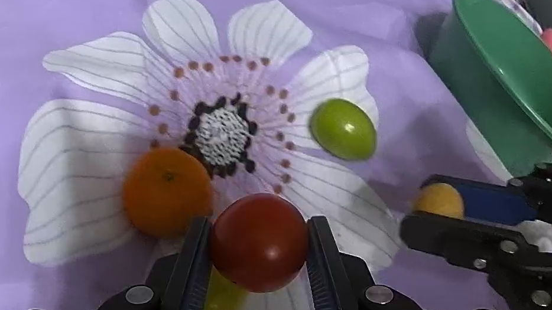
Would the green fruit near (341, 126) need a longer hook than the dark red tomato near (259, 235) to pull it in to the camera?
Yes
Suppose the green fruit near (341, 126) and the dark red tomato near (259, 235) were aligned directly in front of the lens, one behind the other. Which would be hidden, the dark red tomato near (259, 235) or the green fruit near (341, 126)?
The green fruit
